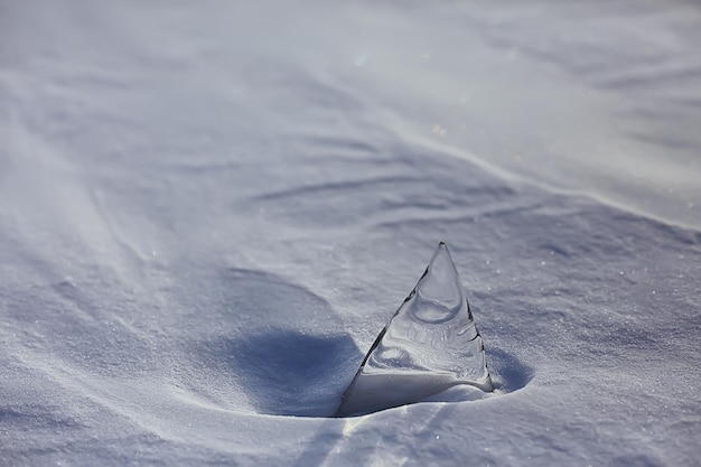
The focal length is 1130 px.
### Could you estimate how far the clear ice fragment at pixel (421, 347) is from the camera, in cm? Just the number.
107.9

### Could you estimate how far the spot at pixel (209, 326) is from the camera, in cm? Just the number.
121.6

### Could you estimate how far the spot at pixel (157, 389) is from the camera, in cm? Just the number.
110.2

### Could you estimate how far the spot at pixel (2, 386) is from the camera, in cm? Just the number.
110.0

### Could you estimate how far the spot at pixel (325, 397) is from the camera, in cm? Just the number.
109.4

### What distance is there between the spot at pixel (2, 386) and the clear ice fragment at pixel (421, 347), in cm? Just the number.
40.9

